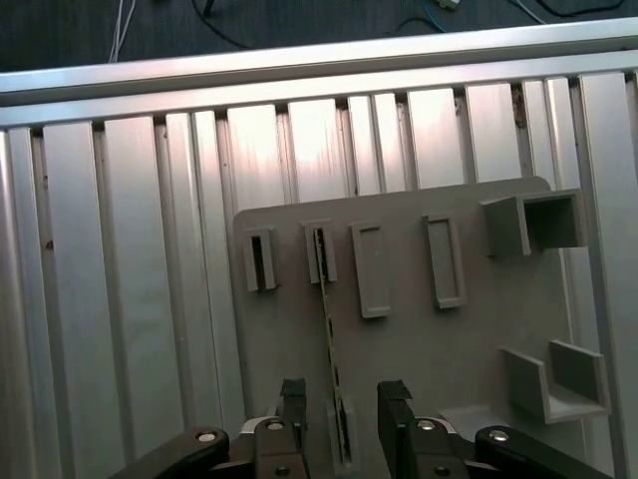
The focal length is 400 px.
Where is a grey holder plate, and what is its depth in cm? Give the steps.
Location: (429, 309)
Edge pixels: (240, 349), (566, 316)
Apparent size = √((566 - 240)² + (349 - 316)²) = 328 px
True size ≈ 21.2 cm
Distance = focal length · true size / apparent size = 400 · 21.2 / 328 = 25.9 cm
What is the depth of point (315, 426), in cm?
24.4
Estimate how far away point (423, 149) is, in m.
0.261
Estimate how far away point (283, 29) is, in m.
1.091
